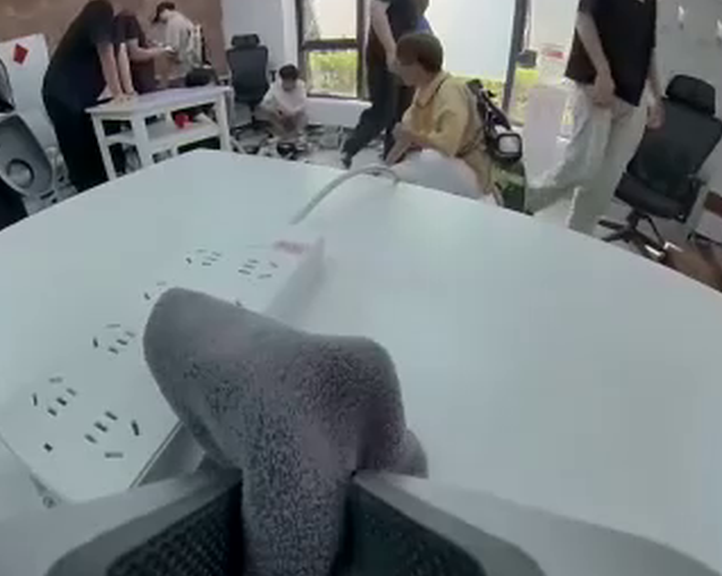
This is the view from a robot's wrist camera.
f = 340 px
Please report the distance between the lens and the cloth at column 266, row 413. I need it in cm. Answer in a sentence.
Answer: The distance between the lens and the cloth at column 266, row 413 is 7.3 centimeters.
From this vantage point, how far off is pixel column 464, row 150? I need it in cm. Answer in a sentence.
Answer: The distance between the lens and pixel column 464, row 150 is 162.1 centimeters.
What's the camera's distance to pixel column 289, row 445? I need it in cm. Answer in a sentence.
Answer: The depth of pixel column 289, row 445 is 7.3 centimeters.
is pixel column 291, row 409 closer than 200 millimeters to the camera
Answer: yes
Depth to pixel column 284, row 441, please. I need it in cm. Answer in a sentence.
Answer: The range from the camera to pixel column 284, row 441 is 7.3 centimeters.
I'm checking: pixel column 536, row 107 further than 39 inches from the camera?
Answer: yes
